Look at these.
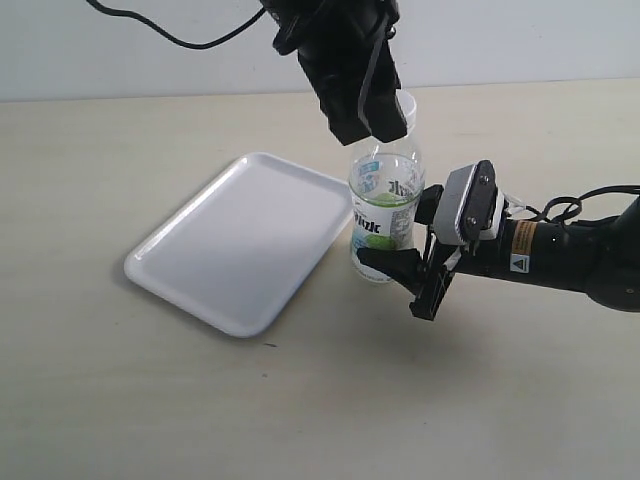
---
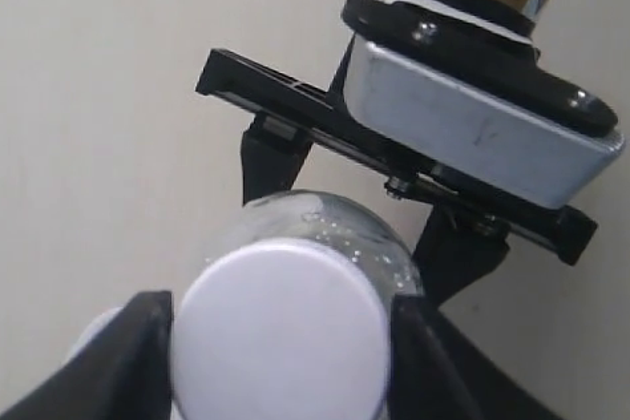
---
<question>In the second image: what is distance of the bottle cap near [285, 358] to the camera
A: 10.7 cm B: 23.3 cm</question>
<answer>A</answer>
